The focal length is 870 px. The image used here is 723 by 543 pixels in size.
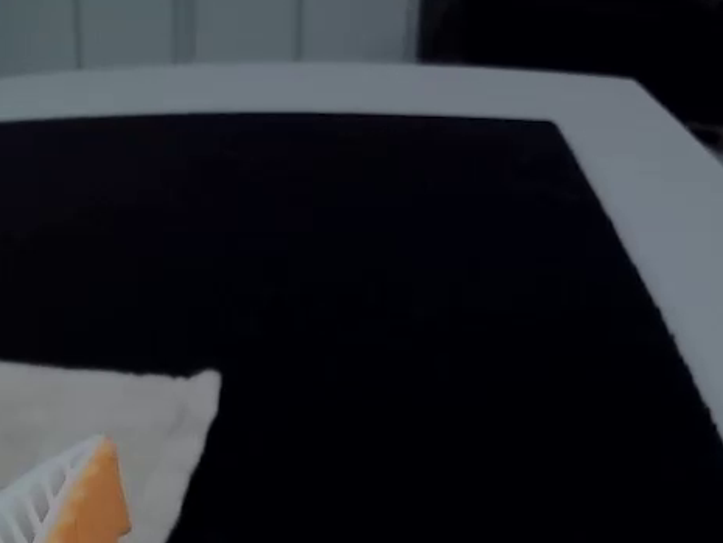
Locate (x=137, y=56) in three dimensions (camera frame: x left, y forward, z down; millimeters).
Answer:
(990, 3519, -946)

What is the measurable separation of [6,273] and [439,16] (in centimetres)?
353.4

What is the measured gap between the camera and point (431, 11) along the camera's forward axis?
12.542 ft

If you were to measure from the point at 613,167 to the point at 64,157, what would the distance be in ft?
1.715

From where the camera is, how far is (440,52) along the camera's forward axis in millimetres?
3912

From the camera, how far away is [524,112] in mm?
931

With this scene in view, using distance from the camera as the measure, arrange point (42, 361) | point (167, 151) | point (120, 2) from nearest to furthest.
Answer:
point (42, 361), point (167, 151), point (120, 2)

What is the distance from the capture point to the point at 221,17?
11.353 ft

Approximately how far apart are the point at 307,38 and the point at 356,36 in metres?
0.210

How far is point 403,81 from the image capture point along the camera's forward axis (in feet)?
3.363

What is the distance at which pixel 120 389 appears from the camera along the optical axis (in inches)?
17.34

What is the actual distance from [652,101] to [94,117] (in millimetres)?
677

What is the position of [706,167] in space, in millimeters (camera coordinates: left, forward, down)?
(-349, 814, -111)

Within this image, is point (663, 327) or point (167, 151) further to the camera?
point (167, 151)

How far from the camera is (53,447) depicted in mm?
395

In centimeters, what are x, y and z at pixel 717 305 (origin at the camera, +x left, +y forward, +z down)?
(-24.8, 56.0, 2.2)

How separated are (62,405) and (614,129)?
680mm

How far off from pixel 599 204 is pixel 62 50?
10.918 ft

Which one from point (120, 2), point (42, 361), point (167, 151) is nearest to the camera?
point (42, 361)

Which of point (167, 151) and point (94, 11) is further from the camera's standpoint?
point (94, 11)

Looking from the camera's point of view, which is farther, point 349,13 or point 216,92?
point 349,13

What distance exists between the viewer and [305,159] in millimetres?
752

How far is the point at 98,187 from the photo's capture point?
0.691 metres
